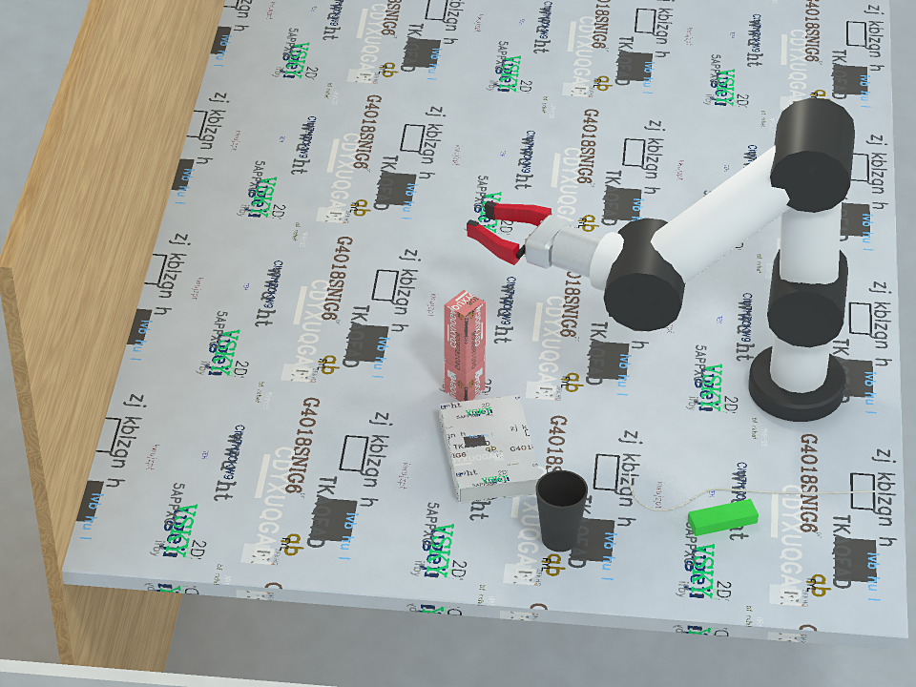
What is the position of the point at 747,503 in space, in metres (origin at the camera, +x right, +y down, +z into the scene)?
(0.414, 0.229, 3.707)

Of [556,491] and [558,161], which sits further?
[558,161]

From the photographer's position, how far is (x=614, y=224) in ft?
13.716

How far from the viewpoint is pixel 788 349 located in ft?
12.464

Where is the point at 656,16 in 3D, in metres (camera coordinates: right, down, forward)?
(0.352, -0.579, 4.593)

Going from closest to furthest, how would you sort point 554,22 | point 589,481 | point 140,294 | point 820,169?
point 820,169, point 589,481, point 140,294, point 554,22

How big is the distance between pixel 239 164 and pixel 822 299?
1.090m

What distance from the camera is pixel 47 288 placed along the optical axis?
343.2 cm

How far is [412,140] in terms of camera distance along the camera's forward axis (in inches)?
170.77

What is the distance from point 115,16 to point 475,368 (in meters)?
0.735

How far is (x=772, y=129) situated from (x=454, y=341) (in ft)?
2.778

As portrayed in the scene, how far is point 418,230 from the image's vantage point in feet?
13.682

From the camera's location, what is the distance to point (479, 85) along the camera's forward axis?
175.11 inches

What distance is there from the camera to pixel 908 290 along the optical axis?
17.105 ft

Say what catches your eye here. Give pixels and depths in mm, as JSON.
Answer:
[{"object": "cup", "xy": [561, 509], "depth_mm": 3587}, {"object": "box", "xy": [465, 346], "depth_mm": 3798}]

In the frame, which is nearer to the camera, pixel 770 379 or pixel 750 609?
pixel 750 609

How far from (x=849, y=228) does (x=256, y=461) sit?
106.3 cm

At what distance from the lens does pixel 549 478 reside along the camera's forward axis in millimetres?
3637
